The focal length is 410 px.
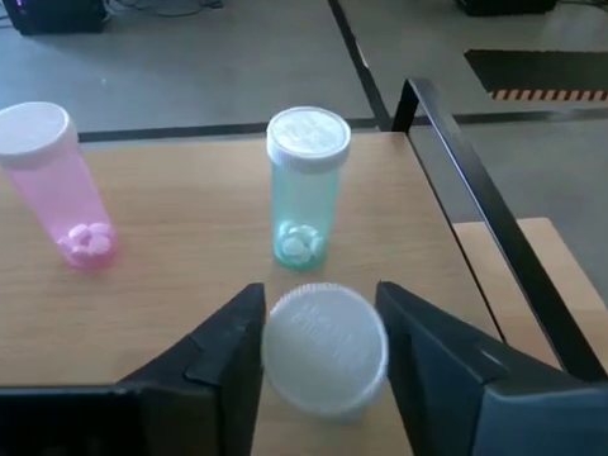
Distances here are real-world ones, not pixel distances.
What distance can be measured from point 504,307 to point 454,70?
2.26 metres

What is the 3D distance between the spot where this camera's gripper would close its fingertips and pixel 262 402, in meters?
0.05

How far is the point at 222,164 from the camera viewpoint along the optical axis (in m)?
0.21

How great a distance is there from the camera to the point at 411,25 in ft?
8.60

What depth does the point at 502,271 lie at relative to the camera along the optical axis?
1.164 ft

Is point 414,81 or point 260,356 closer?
point 260,356

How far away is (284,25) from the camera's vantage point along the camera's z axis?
2542mm

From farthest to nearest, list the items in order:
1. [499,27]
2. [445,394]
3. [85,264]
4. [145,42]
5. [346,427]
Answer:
1. [499,27]
2. [145,42]
3. [85,264]
4. [346,427]
5. [445,394]

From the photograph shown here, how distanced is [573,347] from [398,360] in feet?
0.20

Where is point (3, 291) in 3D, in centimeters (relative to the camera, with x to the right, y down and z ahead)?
(-12.1, 2.6, 15.8)

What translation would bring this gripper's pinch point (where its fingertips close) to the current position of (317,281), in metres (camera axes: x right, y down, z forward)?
(-0.001, 0.003, 0.056)

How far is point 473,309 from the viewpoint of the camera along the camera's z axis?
161 millimetres

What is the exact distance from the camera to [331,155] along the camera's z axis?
12.2 cm

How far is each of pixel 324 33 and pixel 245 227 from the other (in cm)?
261.0

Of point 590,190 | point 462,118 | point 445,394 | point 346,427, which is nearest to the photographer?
point 445,394

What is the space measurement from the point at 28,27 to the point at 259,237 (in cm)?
292.2

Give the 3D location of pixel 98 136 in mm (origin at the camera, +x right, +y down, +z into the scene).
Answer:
(-913, -408, 1773)

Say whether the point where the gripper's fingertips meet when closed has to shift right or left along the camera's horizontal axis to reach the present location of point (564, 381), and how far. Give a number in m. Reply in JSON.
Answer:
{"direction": "right", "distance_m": 0.032}

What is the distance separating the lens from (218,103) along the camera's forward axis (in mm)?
1988

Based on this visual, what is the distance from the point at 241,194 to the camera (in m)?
0.20

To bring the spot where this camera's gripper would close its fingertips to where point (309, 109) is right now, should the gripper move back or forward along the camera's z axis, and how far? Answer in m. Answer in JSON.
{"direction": "forward", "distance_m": 0.025}

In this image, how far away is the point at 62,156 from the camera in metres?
0.12

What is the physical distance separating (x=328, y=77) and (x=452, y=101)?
2.116 ft

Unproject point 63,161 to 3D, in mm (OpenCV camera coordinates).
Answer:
(-75, -21, 125)

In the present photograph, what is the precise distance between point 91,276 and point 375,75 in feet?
7.44

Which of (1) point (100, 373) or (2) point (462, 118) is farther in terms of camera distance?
(2) point (462, 118)

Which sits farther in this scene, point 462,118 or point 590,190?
point 462,118
